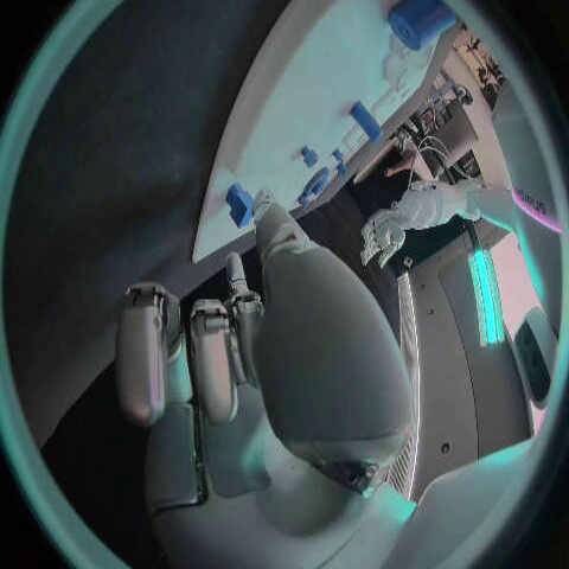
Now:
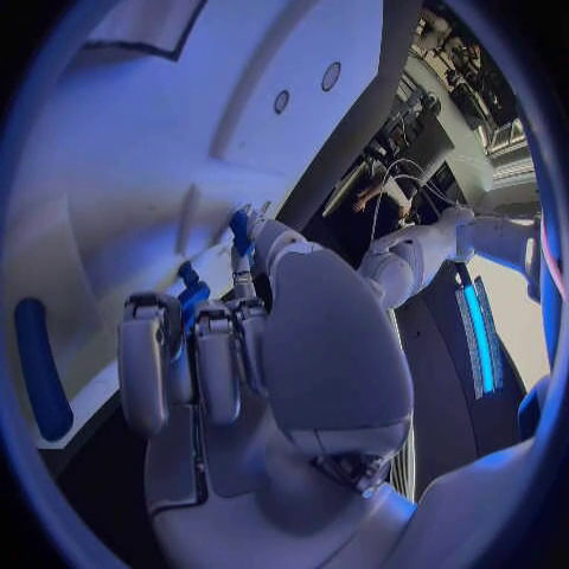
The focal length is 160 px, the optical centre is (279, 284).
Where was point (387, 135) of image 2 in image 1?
[419, 116]
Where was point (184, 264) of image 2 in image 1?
[336, 150]
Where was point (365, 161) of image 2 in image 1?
[397, 137]
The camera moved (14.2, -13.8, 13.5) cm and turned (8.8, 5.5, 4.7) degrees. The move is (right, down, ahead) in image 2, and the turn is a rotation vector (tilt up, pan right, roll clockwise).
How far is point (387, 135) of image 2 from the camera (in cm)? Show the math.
Same point in image 1: (419, 116)
Lens distortion: too large to triangulate
Estimated depth ~ 42.0 cm
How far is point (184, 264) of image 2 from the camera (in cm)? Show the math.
Same point in image 1: (336, 150)
Lens distortion: too large to triangulate
Estimated depth ~ 12.6 cm
